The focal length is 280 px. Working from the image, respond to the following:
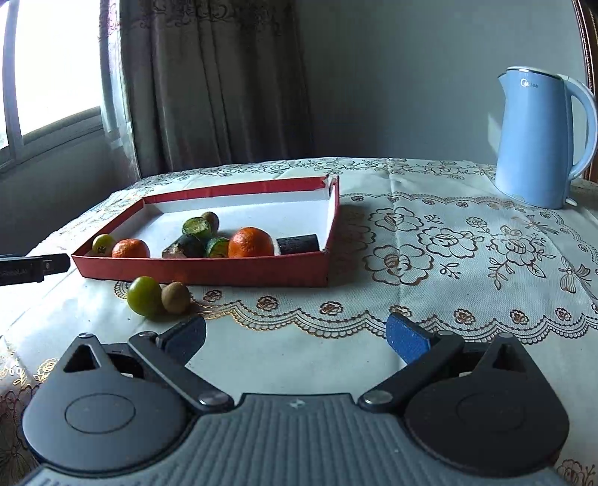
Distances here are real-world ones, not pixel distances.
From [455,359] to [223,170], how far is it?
0.634 meters

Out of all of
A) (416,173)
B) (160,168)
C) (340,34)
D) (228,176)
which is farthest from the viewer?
(340,34)

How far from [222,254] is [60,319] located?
203 millimetres

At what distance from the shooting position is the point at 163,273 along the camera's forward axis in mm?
245

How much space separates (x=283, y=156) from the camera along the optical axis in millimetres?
1257

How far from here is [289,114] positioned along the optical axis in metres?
1.212

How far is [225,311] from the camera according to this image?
21.9 cm

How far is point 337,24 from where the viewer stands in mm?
933

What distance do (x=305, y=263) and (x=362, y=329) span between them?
0.068 metres

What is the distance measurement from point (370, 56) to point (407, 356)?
120.8 centimetres

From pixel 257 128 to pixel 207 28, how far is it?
1.552 feet

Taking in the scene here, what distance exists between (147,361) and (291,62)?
4.577 feet

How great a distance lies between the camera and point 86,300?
0.243 m

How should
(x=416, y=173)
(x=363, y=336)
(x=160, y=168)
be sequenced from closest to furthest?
(x=363, y=336) < (x=416, y=173) < (x=160, y=168)

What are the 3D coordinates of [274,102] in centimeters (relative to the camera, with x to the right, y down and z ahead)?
(-9.7, -64.7, 112.1)

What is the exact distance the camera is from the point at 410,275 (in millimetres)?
228

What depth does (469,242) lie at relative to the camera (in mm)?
261

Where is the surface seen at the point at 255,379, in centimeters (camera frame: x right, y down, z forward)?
(-2.5, 8.1, 15.9)

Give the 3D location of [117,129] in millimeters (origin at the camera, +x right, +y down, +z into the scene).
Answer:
(-582, -388, 715)

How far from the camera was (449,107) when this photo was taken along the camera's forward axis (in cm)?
82.8

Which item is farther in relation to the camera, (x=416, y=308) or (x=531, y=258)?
(x=531, y=258)

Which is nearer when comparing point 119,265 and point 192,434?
point 192,434

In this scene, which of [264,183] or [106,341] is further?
[264,183]
